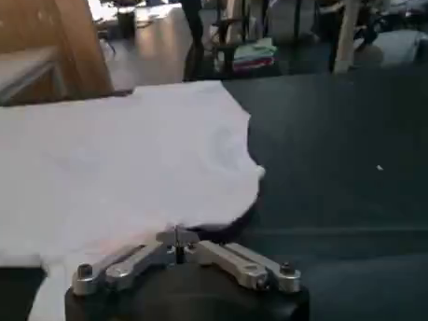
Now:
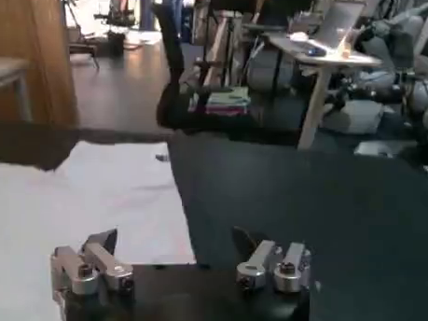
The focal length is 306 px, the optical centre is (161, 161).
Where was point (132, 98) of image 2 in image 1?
[154, 74]
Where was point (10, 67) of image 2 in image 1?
[44, 58]
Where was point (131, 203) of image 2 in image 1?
[197, 137]
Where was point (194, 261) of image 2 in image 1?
[266, 168]
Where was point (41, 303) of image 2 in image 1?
[148, 212]
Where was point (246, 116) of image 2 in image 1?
[274, 66]
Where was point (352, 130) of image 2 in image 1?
[386, 62]
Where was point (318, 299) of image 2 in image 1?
[384, 178]
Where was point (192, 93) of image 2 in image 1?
[216, 53]
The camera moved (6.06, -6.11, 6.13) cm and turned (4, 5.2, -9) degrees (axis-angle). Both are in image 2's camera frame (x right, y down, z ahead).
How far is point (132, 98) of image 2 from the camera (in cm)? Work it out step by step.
In image 1: (154, 74)
Lens distortion: small
Corrected for the turn = (154, 74) rotated by (-4, -5.2, 9) degrees = (138, 94)
Disparity in x = 138 - 132 = 6 px, too small to triangulate
Depth by eye ≈ 330.9 cm
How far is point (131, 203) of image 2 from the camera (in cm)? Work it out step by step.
In image 1: (197, 137)
Lens distortion: small
Corrected for the turn = (197, 137) rotated by (-4, -5.2, 9) degrees = (171, 162)
Disparity in y = 162 - 203 = -41 px
Pixels from centre = 162 - 161 = 1 px
Depth = (focal length * move down - pixels from centre * move ahead) / disparity = (306 * (-6.11) - 1 * 6.13) / (-41) = (-1869.66 - 6.13) / (-41) = -1875.79 / (-41) = 45.8 cm
